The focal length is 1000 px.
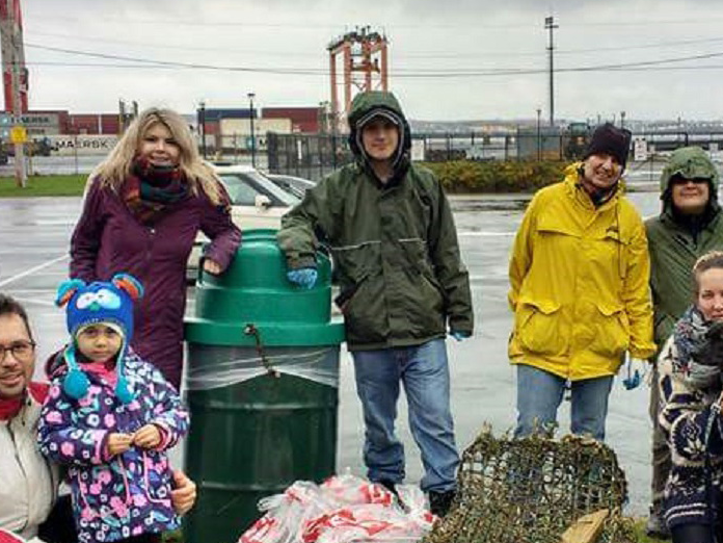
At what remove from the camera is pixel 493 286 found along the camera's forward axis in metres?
11.5

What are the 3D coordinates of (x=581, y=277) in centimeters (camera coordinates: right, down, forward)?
(89, 2, 399)

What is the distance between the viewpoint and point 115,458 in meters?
3.04

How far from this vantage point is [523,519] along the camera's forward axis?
355 cm

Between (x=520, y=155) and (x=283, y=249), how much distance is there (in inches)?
1461

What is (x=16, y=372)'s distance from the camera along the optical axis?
117 inches

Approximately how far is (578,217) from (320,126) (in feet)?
180

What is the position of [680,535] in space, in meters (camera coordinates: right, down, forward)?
(1.16, 0.95, 3.51)

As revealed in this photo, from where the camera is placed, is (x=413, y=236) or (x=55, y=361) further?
(x=413, y=236)

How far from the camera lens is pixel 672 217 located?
13.6ft

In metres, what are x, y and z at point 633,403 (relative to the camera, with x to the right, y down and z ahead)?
(1.87, 0.91, 6.74)

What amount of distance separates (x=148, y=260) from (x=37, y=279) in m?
9.35

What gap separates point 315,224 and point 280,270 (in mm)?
349

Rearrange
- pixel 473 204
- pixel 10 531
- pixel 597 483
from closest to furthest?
1. pixel 10 531
2. pixel 597 483
3. pixel 473 204

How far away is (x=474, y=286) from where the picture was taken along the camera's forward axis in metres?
11.6

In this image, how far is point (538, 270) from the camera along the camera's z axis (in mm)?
4099

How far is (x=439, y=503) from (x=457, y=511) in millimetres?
858

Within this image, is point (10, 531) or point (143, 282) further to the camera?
point (143, 282)

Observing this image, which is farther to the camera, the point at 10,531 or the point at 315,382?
the point at 315,382

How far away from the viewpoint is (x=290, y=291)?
3.82 m

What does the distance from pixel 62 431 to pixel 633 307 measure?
227cm

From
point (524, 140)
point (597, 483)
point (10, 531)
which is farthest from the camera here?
point (524, 140)

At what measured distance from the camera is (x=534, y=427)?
12.4 ft
